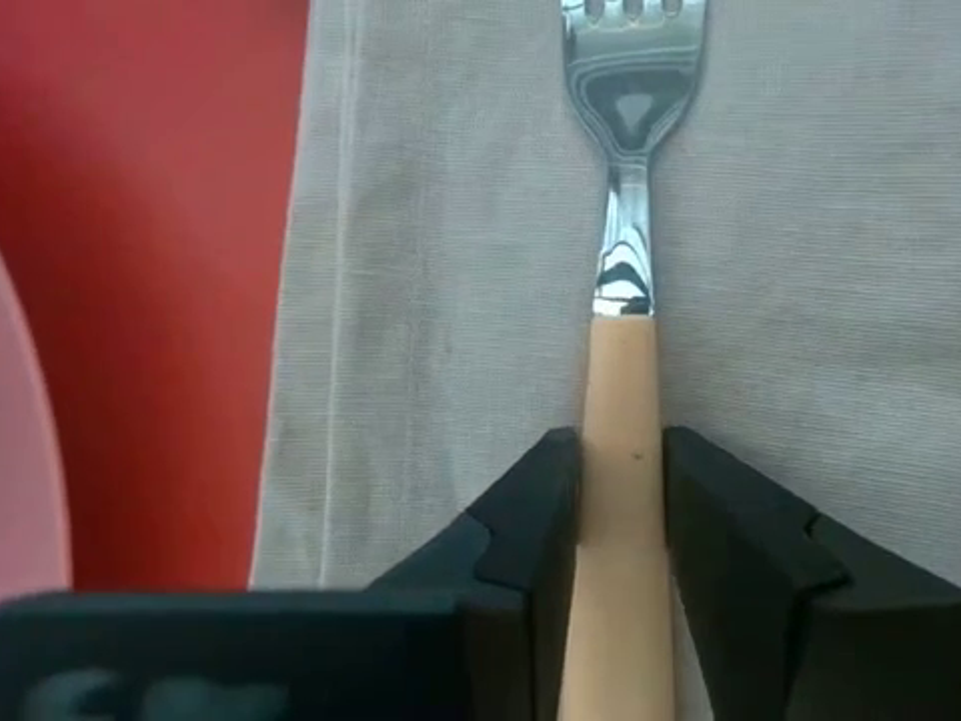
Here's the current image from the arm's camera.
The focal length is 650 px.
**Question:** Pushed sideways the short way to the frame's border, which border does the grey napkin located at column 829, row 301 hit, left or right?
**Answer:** right

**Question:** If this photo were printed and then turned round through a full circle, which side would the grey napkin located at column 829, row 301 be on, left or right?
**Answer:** right

